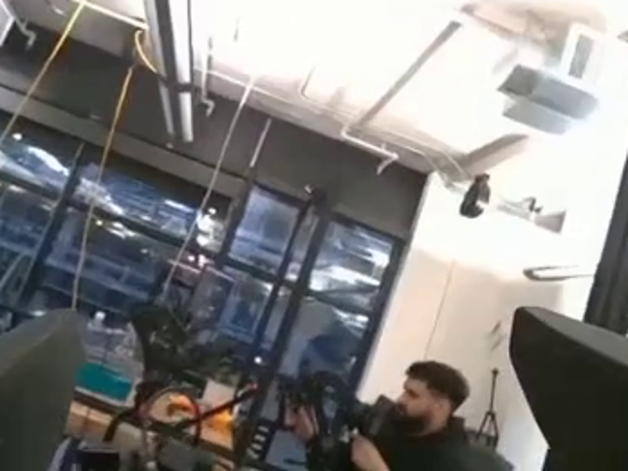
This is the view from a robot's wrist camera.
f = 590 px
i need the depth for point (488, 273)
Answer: ~4.38 meters
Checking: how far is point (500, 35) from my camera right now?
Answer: ~3.01 meters
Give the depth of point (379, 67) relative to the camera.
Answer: ~3.64 meters
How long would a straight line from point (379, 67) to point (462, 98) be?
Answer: ~0.57 meters
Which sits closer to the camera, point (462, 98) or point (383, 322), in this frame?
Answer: Point (462, 98)
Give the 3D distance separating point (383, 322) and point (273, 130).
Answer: ~1.73 meters
